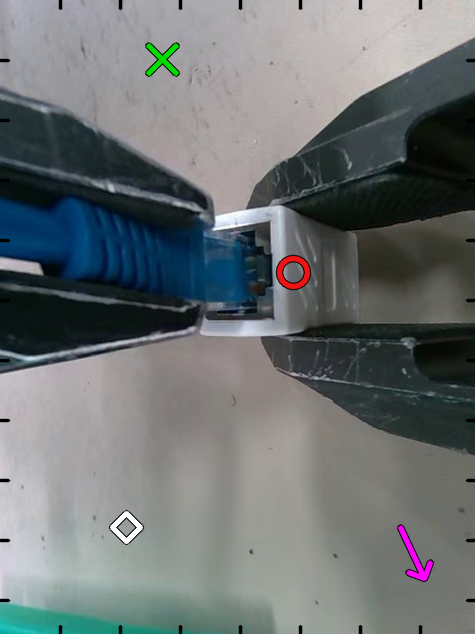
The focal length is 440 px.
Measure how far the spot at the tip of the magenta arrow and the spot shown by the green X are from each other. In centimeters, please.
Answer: Looks like 14.1 centimeters.
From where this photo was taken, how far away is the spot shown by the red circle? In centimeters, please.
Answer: 7.6 centimeters, roughly.
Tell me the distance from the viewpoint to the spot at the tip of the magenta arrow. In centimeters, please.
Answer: About 8.6 centimeters from the camera.
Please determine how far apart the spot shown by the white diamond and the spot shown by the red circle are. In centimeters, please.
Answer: Looks like 9.9 centimeters.
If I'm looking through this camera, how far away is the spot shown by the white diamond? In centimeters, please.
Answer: Around 13.1 centimeters.
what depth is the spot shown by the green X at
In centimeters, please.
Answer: I'd say 12.2 centimeters.
